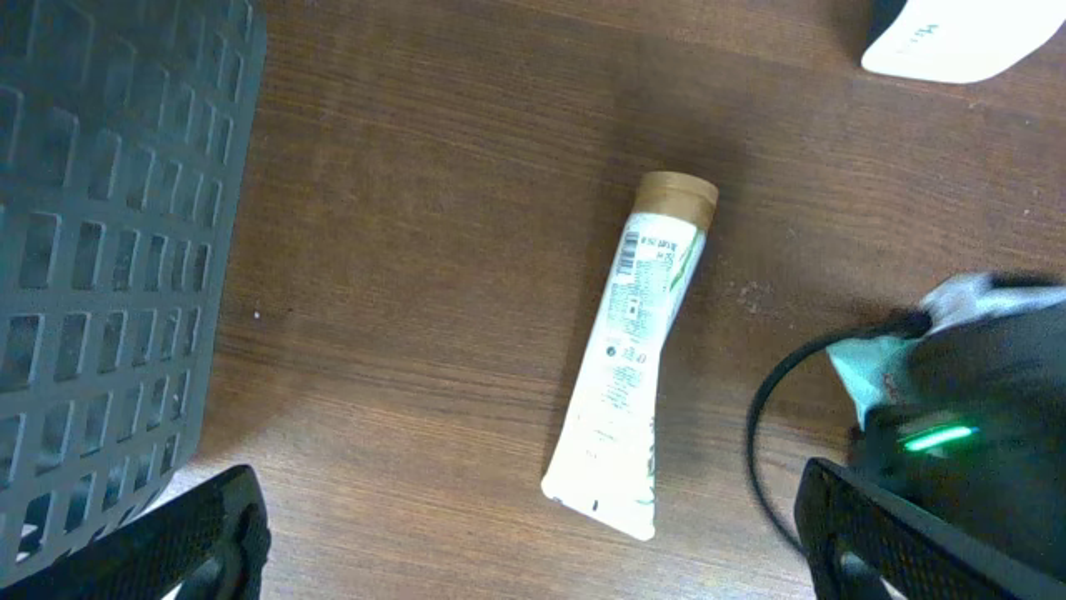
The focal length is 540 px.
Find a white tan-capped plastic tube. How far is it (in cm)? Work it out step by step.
Pixel: (602, 469)
Edge pixels: (595, 519), (661, 172)
Size in the image = sqrt((661 - 595)^2 + (519 - 172)^2) = 353 px
Real size ≈ 21.2 cm
Depth = focal length * real size / size in the image = 540 * 21.2 / 353 = 32.4 cm
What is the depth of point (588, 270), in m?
0.36
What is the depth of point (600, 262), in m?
0.36
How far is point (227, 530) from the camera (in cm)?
8.8
